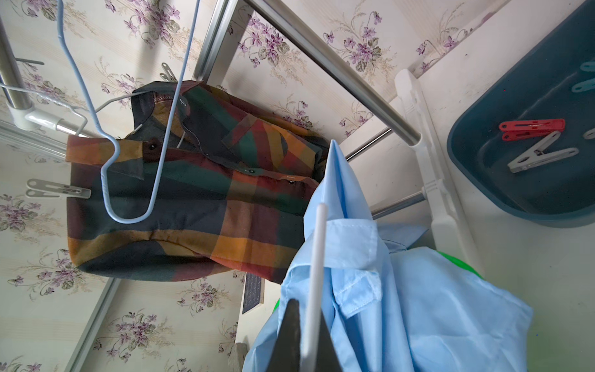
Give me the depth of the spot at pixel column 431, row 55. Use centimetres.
46.4 cm

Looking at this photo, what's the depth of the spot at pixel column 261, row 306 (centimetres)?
65.7 cm

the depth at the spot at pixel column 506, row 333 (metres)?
0.155 m

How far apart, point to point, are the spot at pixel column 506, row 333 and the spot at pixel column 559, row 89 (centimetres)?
29.2 cm

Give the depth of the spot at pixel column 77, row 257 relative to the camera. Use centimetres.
27.0 cm

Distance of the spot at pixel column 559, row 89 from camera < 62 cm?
yes

